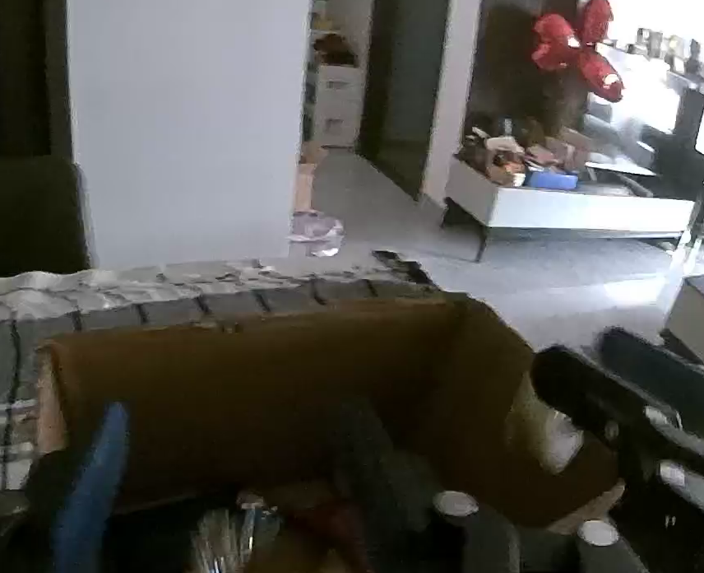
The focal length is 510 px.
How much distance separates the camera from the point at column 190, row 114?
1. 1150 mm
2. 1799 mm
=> 1.
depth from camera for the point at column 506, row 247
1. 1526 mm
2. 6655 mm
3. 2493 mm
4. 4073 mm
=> 3.
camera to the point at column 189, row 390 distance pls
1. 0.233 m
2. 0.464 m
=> 1.
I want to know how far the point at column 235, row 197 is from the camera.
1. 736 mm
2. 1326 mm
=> 2.
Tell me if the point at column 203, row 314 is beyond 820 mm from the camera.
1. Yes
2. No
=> 2.
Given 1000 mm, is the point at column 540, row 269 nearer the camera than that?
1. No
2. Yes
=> 1.
